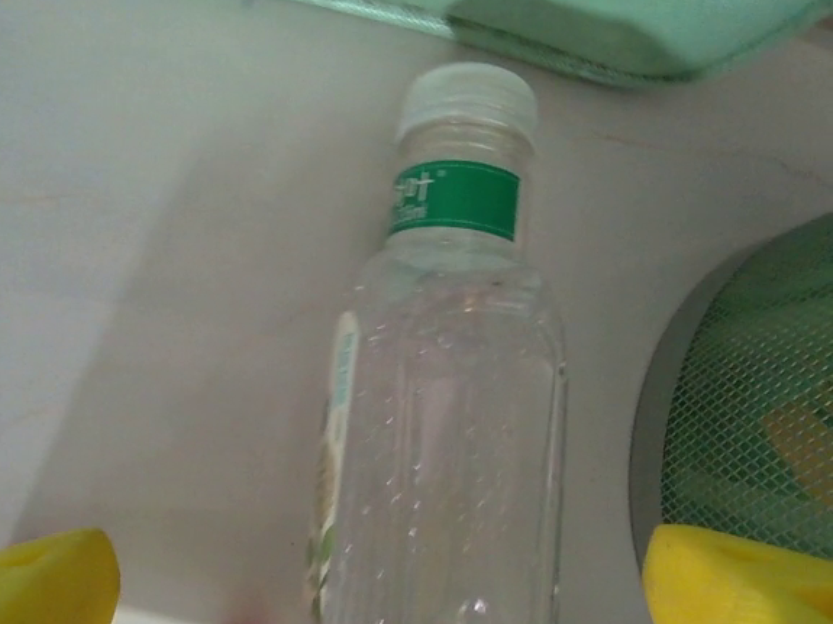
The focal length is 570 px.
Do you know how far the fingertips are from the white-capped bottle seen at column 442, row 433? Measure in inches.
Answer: About 1.7 inches.
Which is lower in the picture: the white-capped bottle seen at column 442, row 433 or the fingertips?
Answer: The fingertips.
